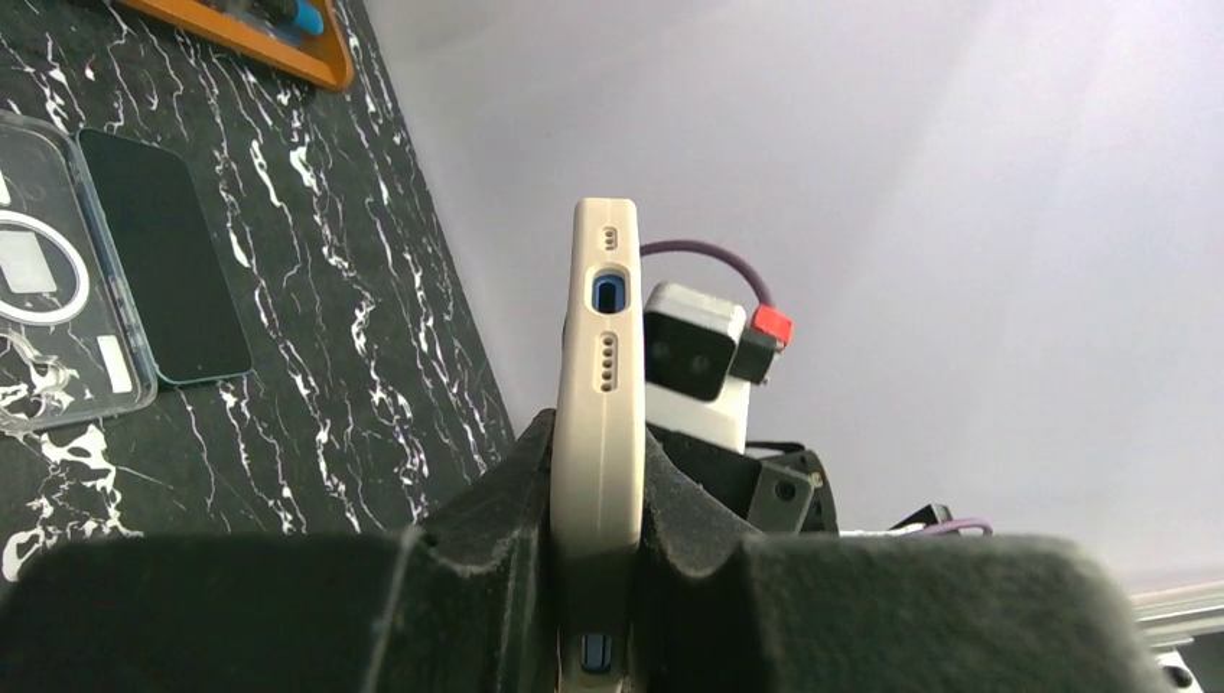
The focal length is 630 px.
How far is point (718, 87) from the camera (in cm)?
70.1
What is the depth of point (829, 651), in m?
0.031
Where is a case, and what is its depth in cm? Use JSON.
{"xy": [78, 376], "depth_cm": 29.6}
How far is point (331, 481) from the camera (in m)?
0.440
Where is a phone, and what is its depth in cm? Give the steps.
Pixel: (142, 176)
Opposite edges: (127, 139), (210, 379)
Size in pixels = √((210 - 127)² + (379 - 139)²) = 254 px
True size ≈ 14.7 cm
Depth = focal length · true size / size in pixels = 630 · 14.7 / 254 = 36.5 cm
